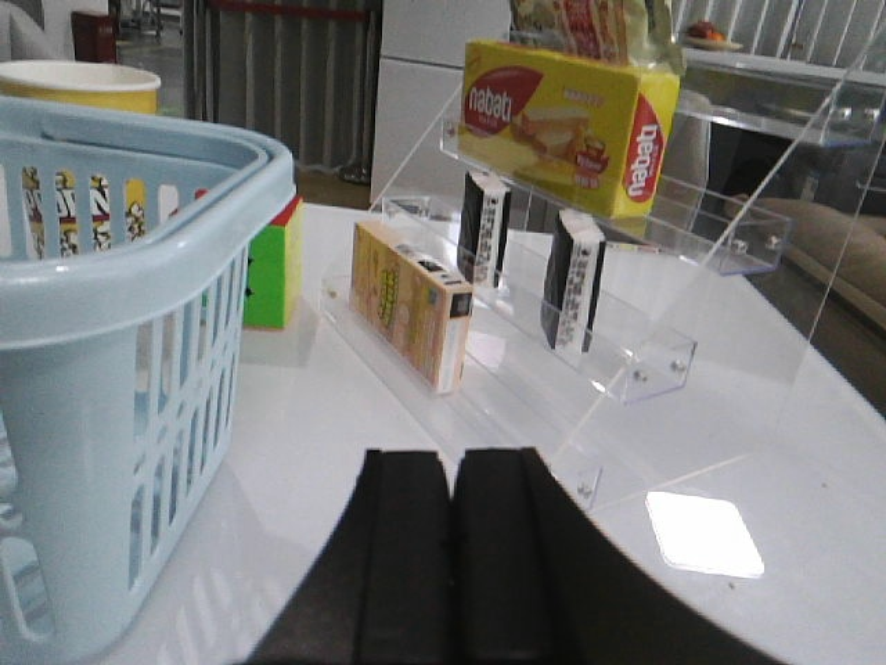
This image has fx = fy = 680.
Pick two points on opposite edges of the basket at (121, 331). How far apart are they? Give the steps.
True size ≈ 24.0 cm
Edge pixels: (146, 117), (146, 595)
Size in the image = 595 - 117 = 478 px
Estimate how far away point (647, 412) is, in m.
0.52
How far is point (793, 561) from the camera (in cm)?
39.0
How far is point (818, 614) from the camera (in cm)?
35.6
